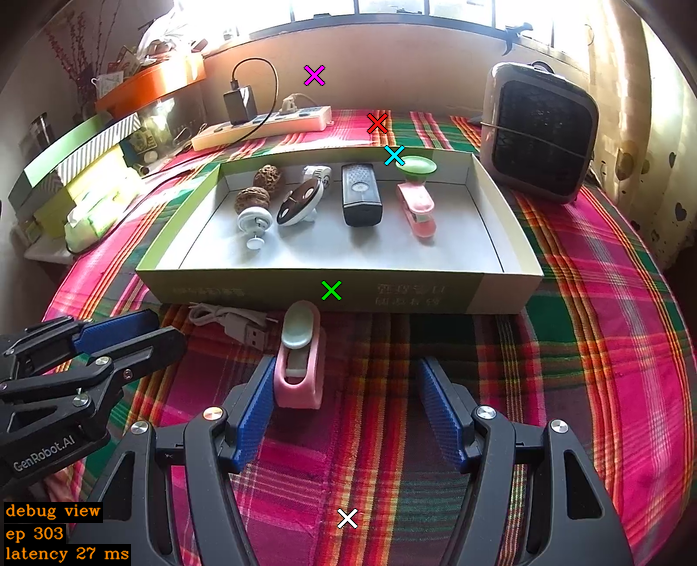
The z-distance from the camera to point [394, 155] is 206 mm.
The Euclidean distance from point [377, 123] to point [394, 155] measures 217 mm.
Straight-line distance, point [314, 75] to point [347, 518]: 655 mm.
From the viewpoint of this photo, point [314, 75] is 427 mm away.
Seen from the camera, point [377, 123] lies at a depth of 363 mm.
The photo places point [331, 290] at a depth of 129 mm.
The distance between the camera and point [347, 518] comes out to 82 mm.
